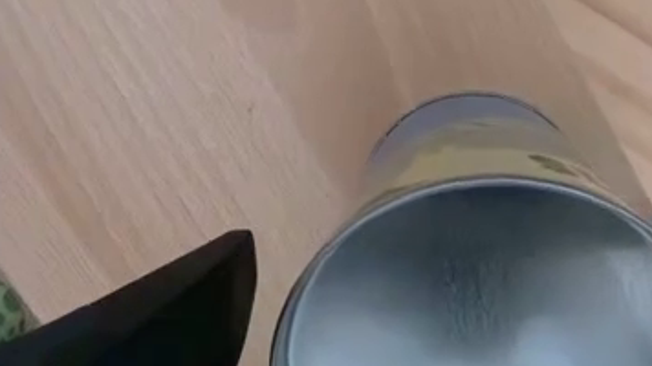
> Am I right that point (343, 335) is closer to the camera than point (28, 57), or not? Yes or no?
yes
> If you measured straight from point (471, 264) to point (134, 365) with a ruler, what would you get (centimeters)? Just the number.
4.5
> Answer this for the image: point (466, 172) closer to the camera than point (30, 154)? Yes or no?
yes
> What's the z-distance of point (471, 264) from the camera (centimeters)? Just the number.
8.4
